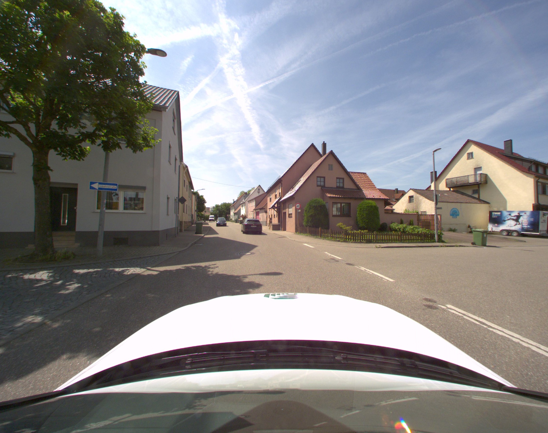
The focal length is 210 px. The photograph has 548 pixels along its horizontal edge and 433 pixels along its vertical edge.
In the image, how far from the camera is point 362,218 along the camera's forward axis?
1792cm

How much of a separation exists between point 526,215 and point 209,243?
30.2 m

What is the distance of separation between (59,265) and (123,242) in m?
3.69

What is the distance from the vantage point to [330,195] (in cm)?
1904

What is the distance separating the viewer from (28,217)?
8.16 meters

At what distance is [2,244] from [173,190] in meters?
9.08

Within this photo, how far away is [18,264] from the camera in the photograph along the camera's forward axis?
5663 millimetres

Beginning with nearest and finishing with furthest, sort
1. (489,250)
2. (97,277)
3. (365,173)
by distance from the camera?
1. (97,277)
2. (489,250)
3. (365,173)

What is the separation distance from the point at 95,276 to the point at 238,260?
3.87 meters

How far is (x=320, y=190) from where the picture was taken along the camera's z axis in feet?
66.6

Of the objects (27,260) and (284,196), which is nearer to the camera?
(27,260)

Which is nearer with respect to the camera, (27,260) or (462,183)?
(27,260)

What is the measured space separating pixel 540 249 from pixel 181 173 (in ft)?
90.1

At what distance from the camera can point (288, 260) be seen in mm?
7448

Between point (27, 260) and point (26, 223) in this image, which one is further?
point (26, 223)

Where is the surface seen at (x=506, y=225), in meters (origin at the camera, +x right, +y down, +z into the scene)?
(24.33, 1.03, 21.86)

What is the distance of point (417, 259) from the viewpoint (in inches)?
317

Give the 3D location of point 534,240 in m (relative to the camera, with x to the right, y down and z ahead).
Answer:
(21.45, 2.08, 17.15)

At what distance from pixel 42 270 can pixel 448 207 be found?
31747 mm

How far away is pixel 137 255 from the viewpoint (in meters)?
7.69

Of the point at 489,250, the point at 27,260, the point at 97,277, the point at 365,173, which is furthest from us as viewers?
the point at 365,173

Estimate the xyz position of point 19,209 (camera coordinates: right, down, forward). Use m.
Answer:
(-10.15, -0.21, 8.06)

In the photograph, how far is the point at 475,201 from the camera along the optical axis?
24803mm
